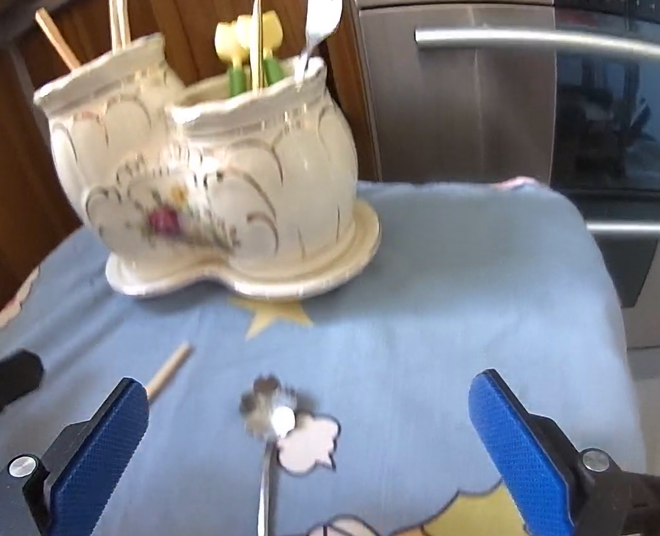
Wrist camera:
Q: How far off is the spot at pixel (58, 126) from whoever took this picture?
A: 16.5 cm
Q: I want the one farther from the camera, the spot at pixel (285, 249) or the spot at pixel (433, 507).
A: the spot at pixel (285, 249)
Q: What depth would a depth sensor at the camera report for the spot at pixel (225, 16)?
A: 35.3 cm
